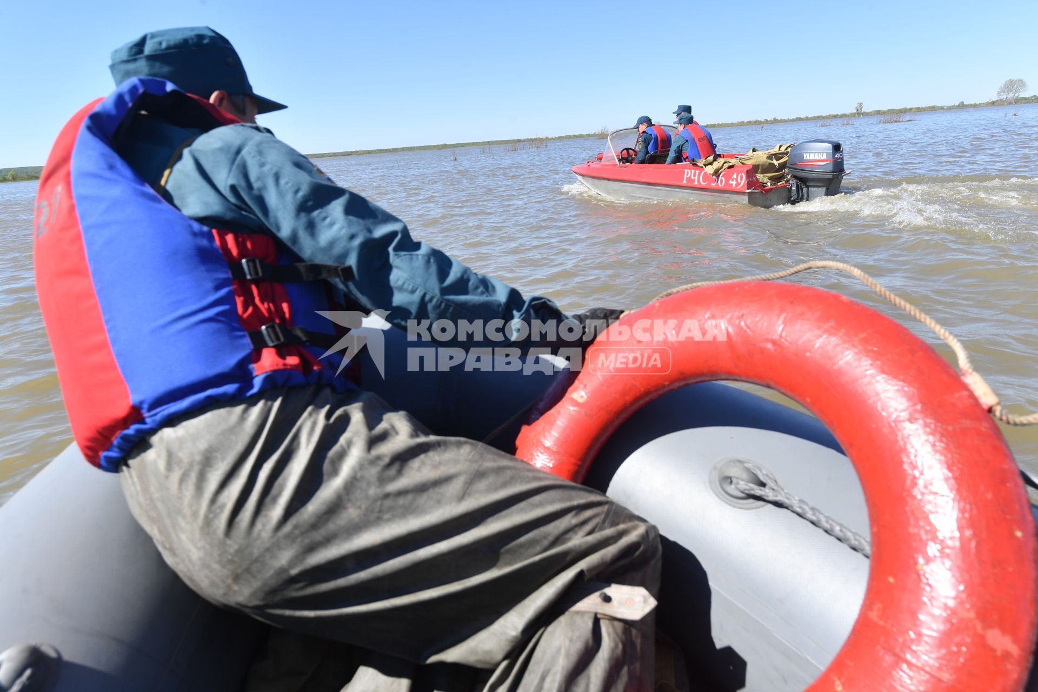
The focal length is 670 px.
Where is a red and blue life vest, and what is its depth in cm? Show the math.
Pixel: (161, 290)
Endpoints: (67, 125), (226, 398)
Size in the image = sqrt((226 - 67)^2 + (398 - 125)^2) = 316 px
Physical size ≈ 54.7 cm
Depth = focal length * physical size / size in the image = 670 * 54.7 / 316 = 116.0 cm
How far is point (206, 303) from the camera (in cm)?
114.8
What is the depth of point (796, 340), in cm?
124.9
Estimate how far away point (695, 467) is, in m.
1.484
